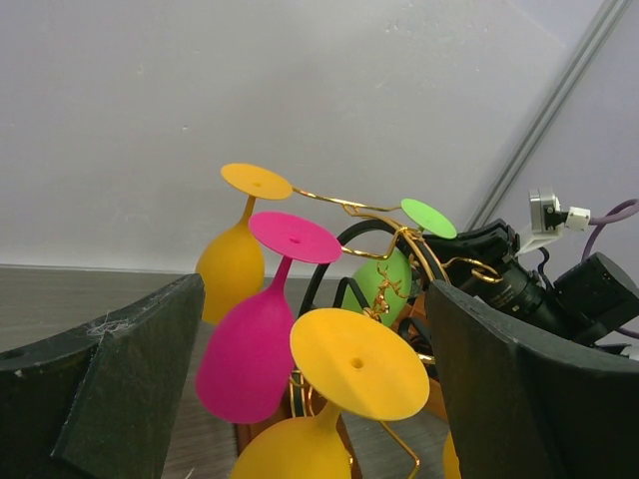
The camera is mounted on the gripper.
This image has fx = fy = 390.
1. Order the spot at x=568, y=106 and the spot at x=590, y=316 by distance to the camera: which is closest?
the spot at x=590, y=316
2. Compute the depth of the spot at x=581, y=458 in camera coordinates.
6.6 centimeters
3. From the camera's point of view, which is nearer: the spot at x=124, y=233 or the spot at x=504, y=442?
the spot at x=504, y=442
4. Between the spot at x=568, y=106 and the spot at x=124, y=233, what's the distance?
87.3 centimeters
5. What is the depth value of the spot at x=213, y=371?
32.4 centimeters
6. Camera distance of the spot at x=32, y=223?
52.7 centimeters
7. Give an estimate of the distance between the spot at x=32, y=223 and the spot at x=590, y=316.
68.4 centimeters
